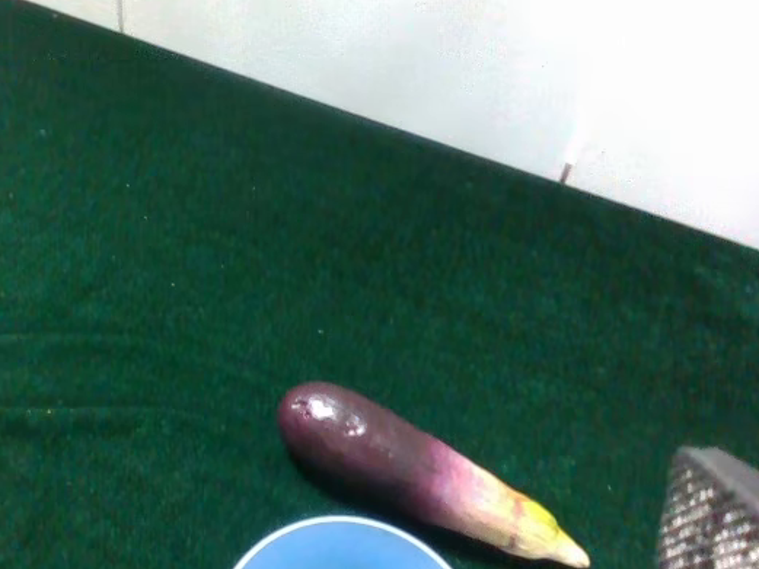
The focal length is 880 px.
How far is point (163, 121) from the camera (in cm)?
69.9
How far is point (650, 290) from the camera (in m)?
0.615
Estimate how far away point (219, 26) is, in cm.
74.6
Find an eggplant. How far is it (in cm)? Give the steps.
Pixel: (414, 469)
Endpoints: (280, 406), (589, 561)
Apparent size = √((589 − 280)² + (561 − 406)²) = 346 px
Physical size ≈ 17.5 cm
Distance = focal length × physical size / apparent size = 880 × 17.5 / 346 = 44.5 cm
